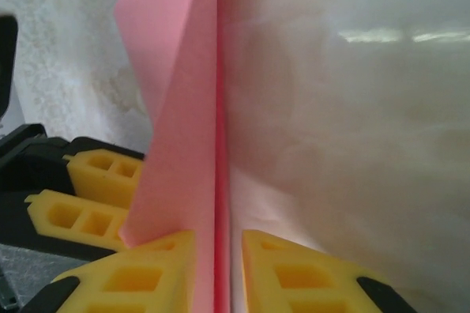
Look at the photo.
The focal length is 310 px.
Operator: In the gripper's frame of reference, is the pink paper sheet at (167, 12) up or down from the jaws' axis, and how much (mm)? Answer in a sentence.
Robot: The up/down move of the end effector in its own frame that lines it up with the pink paper sheet at (167, 12) is 60 mm up.
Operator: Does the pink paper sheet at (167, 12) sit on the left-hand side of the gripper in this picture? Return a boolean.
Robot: true
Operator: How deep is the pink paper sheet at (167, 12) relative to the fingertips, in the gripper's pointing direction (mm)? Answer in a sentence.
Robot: The approach-axis offset between the TCP and the pink paper sheet at (167, 12) is 55 mm.
